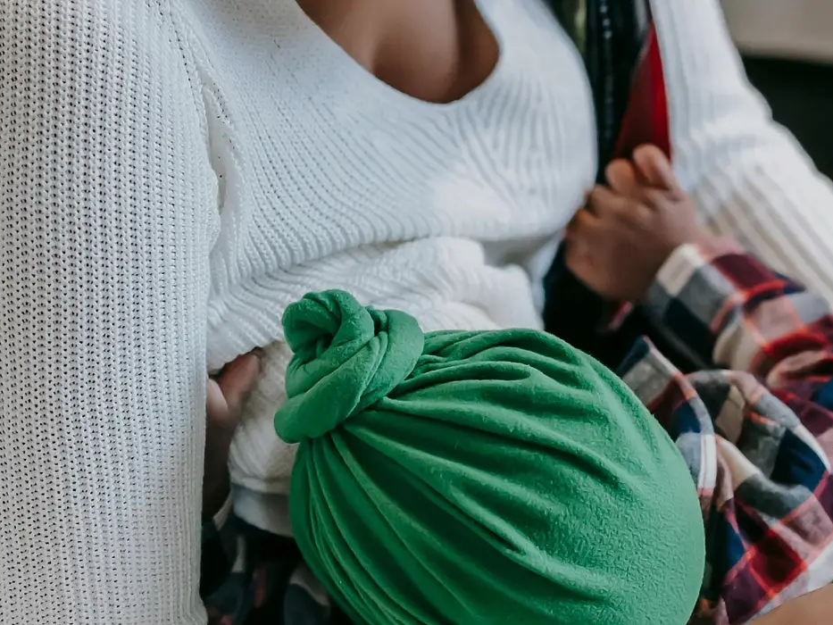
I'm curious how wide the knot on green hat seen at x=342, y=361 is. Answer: 6.0 cm
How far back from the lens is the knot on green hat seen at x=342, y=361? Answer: 65.9 cm
